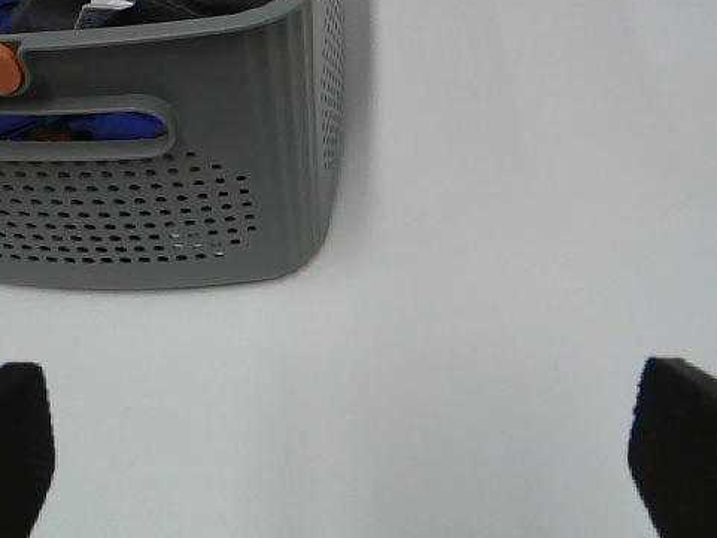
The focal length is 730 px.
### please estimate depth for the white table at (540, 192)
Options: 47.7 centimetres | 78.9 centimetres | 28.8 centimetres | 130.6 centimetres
47.7 centimetres

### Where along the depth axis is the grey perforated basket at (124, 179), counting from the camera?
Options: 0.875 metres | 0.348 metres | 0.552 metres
0.348 metres

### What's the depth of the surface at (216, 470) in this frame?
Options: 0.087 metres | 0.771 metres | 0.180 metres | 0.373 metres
0.373 metres

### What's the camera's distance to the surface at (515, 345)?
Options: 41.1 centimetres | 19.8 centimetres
41.1 centimetres

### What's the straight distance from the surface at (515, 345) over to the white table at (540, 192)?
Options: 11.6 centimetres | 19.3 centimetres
11.6 centimetres

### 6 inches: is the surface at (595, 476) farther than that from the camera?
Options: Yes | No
Yes

